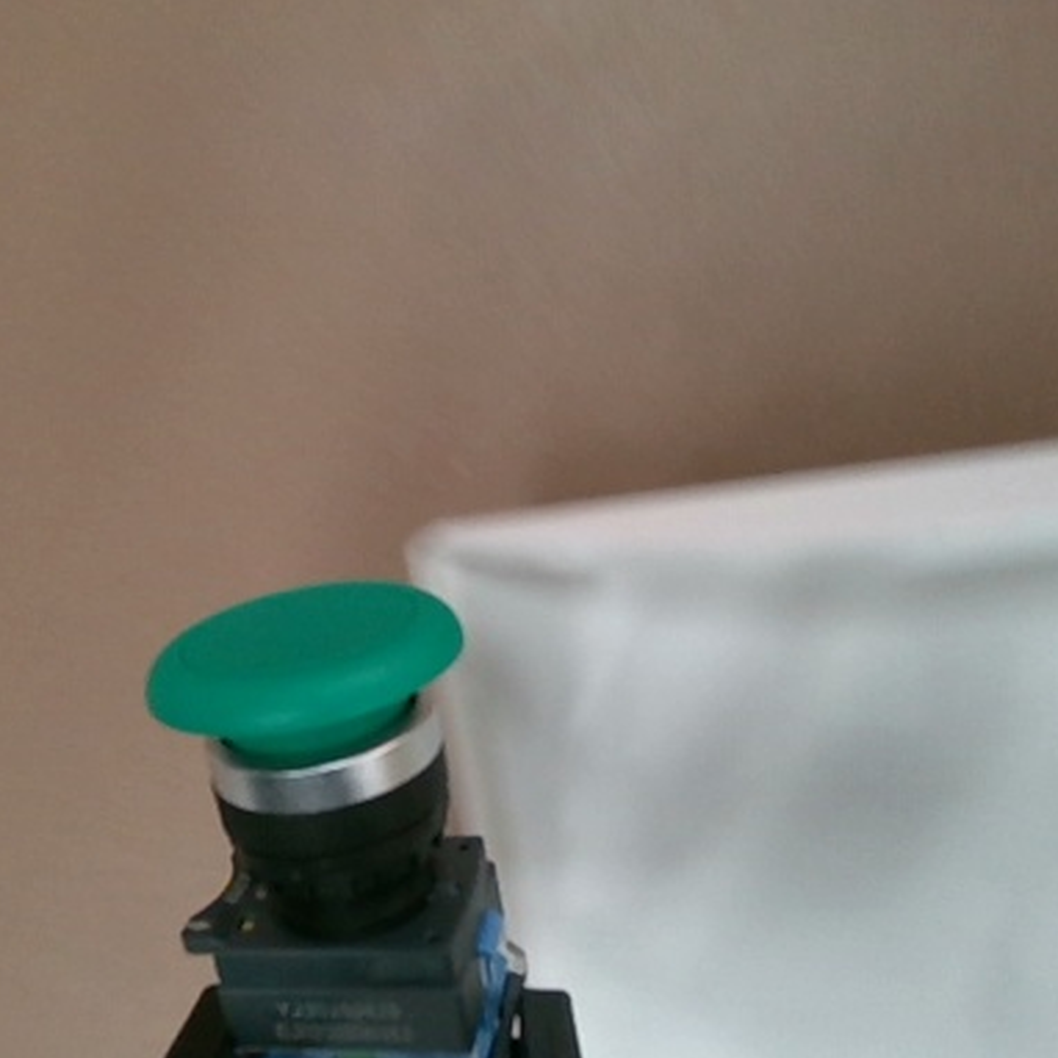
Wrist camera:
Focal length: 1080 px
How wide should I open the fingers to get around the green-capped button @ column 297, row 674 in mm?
39

